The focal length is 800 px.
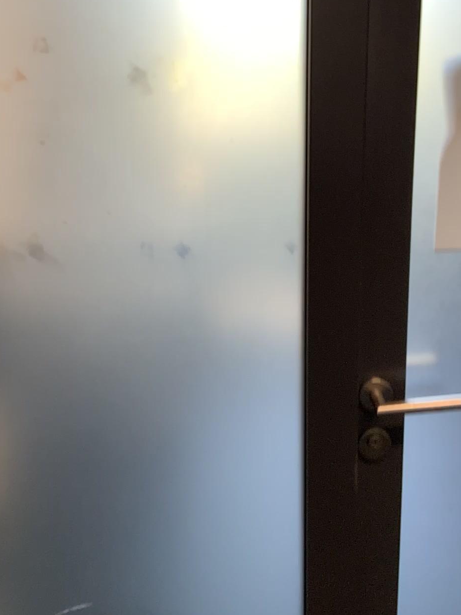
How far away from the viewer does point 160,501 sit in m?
1.34

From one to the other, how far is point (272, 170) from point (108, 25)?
31cm

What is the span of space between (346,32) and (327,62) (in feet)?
0.15

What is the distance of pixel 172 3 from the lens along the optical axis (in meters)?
1.07

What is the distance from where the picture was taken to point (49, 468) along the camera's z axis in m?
1.30

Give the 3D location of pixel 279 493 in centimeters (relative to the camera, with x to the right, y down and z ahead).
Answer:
(8, 30, 134)

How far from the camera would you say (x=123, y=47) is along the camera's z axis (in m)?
1.09

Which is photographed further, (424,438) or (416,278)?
(424,438)

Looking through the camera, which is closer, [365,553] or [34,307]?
[34,307]

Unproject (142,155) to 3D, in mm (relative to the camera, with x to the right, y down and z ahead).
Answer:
(-128, -219, 1135)

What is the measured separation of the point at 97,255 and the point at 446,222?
1.72 feet

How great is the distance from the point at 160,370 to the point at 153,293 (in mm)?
128

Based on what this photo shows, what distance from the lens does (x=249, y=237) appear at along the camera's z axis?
1.18 m

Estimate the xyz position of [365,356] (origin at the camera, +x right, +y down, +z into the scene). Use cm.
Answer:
(20, 7, 122)

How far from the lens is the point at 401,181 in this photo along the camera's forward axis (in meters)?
1.16

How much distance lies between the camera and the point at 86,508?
4.35ft

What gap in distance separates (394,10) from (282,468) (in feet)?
2.38

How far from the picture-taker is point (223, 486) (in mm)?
1330

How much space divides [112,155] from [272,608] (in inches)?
31.7

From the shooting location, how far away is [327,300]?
1175 millimetres
